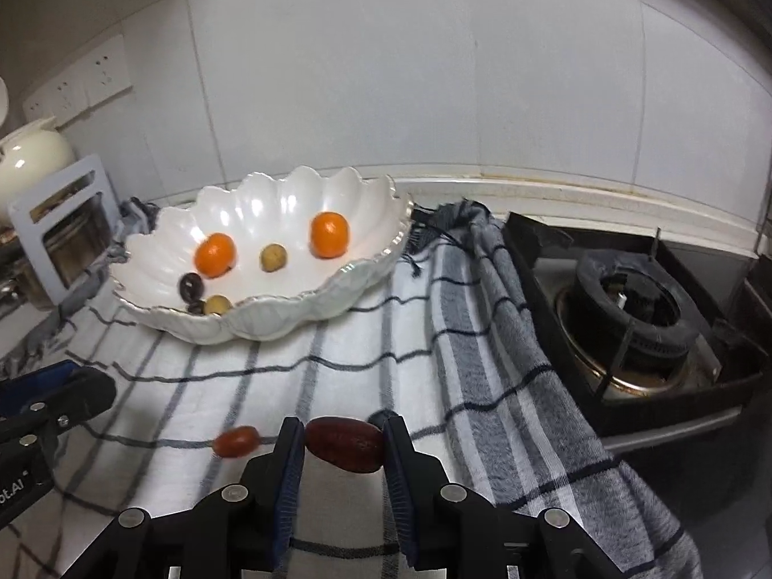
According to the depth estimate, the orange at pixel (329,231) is 0.319 m from the camera.
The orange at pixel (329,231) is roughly 0.038 m across.
